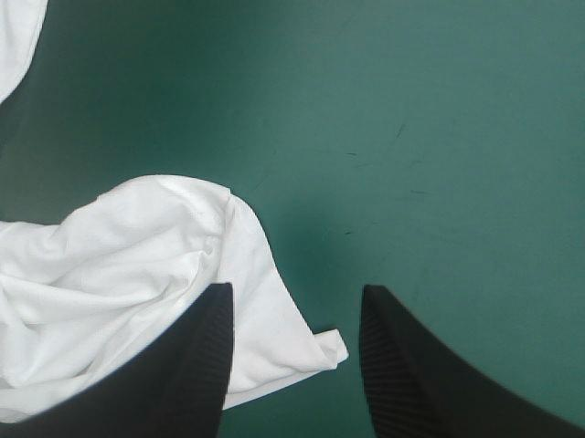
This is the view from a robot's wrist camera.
How far back from the lens is the spot at pixel (110,397)? Report lengths in inches. approximately 2.7 inches
Please report the distance between the lens and the spot at pixel (539,325). Report lengths in inches. approximately 12.2 inches
Pick the farther one: the spot at pixel (112,350) or the spot at pixel (556,422). the spot at pixel (112,350)
